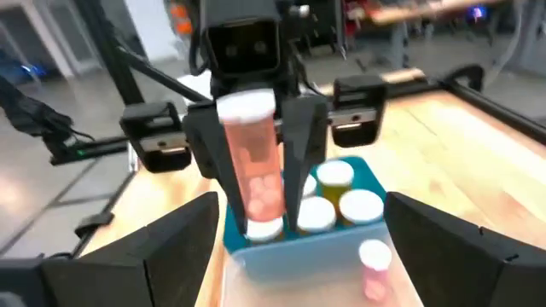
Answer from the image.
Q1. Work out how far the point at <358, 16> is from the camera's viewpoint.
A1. Roughly 277.1 cm.

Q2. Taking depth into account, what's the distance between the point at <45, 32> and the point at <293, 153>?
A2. My estimate is 600.7 cm.

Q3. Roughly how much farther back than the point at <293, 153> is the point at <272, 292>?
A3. My estimate is 14.2 cm.

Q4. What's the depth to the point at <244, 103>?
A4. I'd estimate 11.8 cm.

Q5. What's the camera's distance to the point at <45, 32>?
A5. 443.7 cm.

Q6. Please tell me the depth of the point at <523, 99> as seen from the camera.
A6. That's 215.0 cm.

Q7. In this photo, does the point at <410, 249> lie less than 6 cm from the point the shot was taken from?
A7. no

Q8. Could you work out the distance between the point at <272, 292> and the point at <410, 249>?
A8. My estimate is 24.8 cm.

